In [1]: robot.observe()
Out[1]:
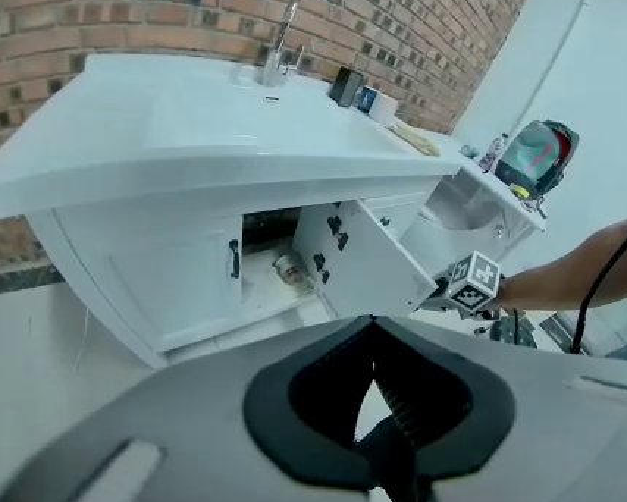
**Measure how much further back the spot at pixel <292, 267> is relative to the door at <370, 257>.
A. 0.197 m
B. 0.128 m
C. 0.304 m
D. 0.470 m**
C

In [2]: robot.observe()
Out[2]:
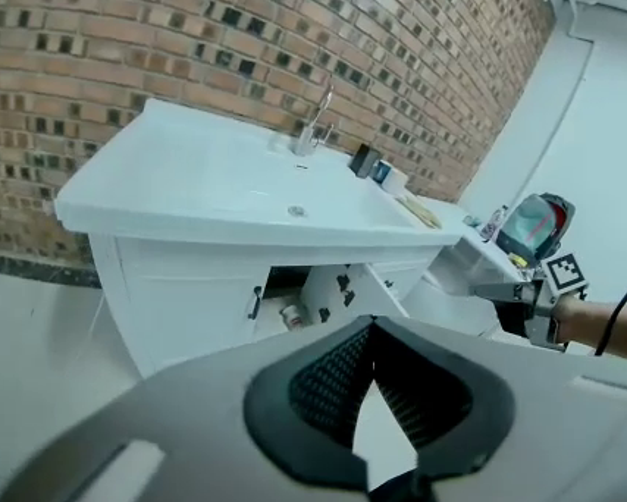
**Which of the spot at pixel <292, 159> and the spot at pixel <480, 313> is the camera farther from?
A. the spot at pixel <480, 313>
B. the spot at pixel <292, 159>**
A

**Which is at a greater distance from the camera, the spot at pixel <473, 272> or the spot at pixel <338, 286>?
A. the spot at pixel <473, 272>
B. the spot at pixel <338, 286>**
A

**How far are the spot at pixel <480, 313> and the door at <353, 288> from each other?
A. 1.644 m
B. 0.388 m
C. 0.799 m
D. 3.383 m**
C

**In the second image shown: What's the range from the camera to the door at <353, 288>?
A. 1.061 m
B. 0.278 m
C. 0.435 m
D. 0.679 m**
D

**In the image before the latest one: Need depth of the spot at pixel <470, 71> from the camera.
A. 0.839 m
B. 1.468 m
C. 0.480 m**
A

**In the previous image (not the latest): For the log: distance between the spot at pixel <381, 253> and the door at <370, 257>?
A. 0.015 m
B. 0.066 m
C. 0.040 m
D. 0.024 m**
C

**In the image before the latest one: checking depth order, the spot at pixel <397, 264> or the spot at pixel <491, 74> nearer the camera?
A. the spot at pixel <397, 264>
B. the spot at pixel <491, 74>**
A

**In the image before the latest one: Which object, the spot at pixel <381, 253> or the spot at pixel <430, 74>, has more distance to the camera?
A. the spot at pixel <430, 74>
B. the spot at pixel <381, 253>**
A

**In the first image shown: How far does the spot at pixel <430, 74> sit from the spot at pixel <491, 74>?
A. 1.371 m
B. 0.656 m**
B

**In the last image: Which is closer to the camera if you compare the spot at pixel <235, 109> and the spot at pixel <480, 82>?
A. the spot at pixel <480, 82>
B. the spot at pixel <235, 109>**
B

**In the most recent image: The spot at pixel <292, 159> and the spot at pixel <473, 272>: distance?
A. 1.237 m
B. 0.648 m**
A

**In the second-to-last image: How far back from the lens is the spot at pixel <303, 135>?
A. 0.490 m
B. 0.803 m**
A

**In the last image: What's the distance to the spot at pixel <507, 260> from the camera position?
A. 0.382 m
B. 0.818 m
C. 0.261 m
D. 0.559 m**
B

